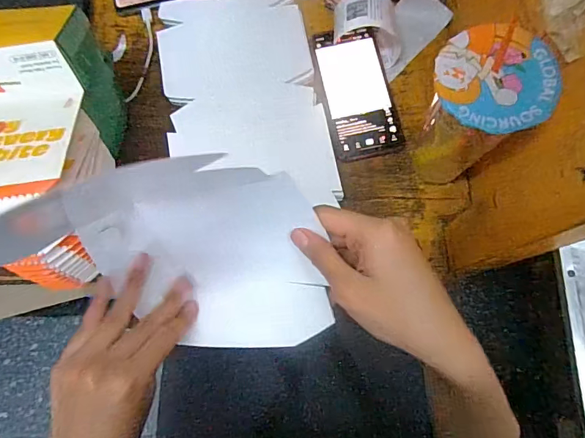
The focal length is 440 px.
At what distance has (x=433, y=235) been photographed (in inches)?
18.90

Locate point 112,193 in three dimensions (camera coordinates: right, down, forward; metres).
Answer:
(-0.131, -0.019, 0.313)

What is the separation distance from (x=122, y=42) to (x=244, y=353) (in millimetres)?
412

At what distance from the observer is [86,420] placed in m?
0.270

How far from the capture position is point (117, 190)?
0.317m

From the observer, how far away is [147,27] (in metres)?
0.547

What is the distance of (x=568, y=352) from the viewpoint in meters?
0.468

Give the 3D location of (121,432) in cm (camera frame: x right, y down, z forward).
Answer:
(-10.9, 13.7, 27.7)

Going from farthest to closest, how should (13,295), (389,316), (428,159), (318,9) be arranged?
(13,295) > (318,9) > (428,159) > (389,316)

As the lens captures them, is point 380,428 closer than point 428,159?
Yes

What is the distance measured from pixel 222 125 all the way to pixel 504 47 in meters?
0.298

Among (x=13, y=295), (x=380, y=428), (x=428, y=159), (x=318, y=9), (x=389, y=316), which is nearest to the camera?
(x=389, y=316)

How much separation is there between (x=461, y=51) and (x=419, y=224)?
0.203 meters

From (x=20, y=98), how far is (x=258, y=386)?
1.124ft

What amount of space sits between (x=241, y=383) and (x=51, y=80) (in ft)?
1.071

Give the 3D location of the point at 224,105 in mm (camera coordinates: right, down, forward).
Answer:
(-81, -133, 511)

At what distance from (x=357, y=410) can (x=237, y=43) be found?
0.429m

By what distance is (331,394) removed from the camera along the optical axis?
0.400m

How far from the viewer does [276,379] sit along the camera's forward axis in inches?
15.75

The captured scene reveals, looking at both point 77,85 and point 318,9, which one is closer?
point 77,85

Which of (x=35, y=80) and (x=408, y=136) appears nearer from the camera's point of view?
(x=35, y=80)

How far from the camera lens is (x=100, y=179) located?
1.009ft

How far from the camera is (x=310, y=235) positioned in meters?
0.300
